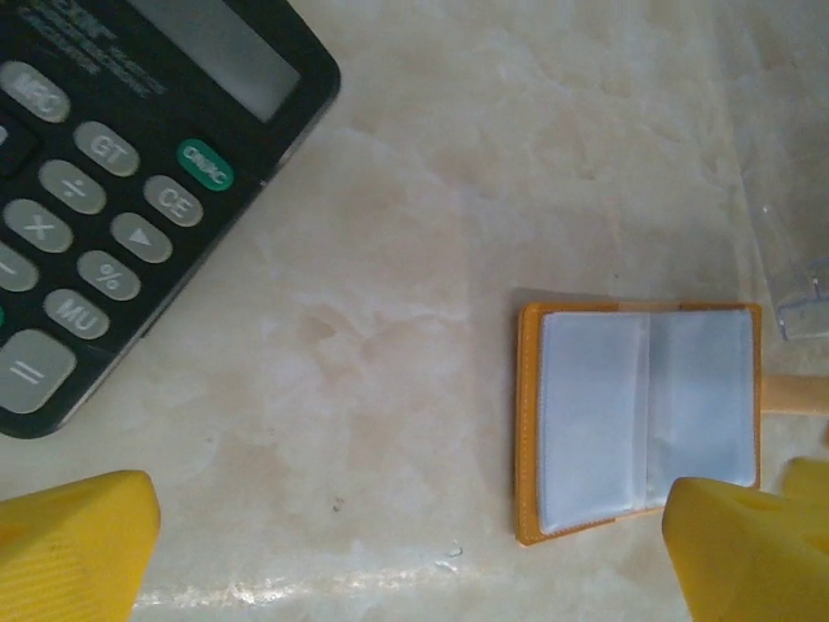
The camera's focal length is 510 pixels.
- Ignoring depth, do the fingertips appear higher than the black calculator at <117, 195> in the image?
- No.
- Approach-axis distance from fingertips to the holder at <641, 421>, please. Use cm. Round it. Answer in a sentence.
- The axial distance from the jaws to the holder at <641, 421> is 13 centimetres.
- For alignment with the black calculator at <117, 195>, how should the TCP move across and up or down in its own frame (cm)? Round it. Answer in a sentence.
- Aligning the claw with the black calculator at <117, 195> in the end effector's frame takes 8 centimetres left and 4 centimetres up.
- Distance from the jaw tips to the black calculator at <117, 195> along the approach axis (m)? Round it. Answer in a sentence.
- Depth-wise, along the approach, the black calculator at <117, 195> lies in front of the fingers by 0.07 metres.
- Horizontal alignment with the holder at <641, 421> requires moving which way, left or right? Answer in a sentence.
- The holder at <641, 421> lies to the gripper's right.
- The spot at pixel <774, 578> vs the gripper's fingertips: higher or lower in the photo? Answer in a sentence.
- In the photo, the spot at pixel <774, 578> appears lower than the gripper's fingertips.
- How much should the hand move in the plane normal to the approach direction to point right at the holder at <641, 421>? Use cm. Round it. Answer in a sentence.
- To center the holder at <641, 421> on the tool axis, the gripper moves 11 centimetres right and 8 centimetres down.
